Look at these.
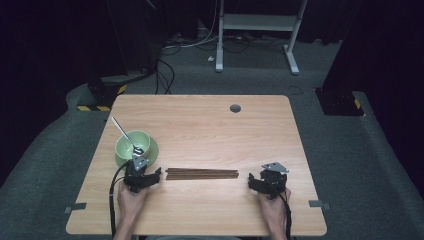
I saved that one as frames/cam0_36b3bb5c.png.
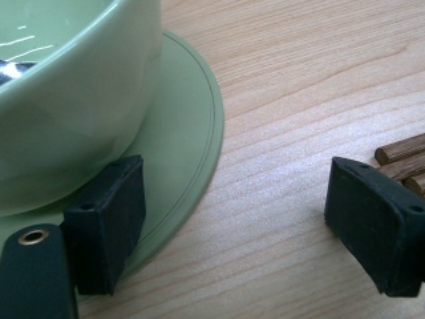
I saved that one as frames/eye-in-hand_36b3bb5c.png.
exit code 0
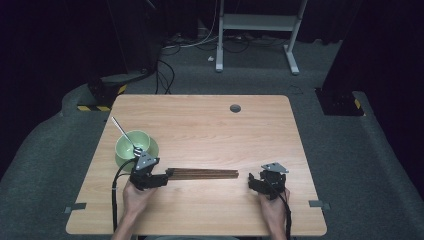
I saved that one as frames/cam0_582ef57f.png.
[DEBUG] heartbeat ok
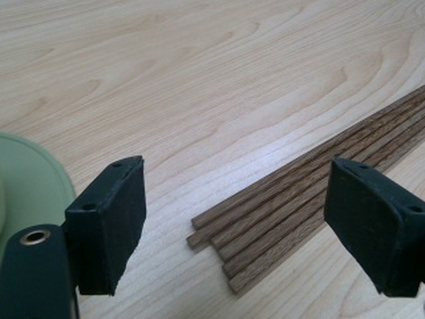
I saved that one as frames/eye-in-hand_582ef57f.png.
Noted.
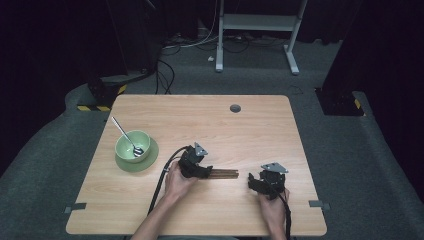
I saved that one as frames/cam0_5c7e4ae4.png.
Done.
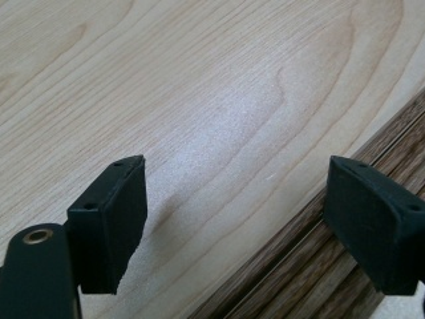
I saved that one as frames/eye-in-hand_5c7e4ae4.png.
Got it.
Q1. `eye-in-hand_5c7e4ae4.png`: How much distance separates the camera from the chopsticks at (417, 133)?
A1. 11.7 cm.

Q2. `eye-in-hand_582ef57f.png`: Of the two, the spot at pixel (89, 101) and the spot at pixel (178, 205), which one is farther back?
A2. That would be the spot at pixel (89, 101).

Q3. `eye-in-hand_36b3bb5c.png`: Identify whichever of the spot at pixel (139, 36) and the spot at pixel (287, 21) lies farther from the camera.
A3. The spot at pixel (287, 21) is the more distant one.

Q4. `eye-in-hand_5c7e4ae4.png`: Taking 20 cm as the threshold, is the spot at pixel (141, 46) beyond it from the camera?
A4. no

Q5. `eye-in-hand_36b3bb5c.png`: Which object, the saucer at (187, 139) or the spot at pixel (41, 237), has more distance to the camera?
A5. The saucer at (187, 139).

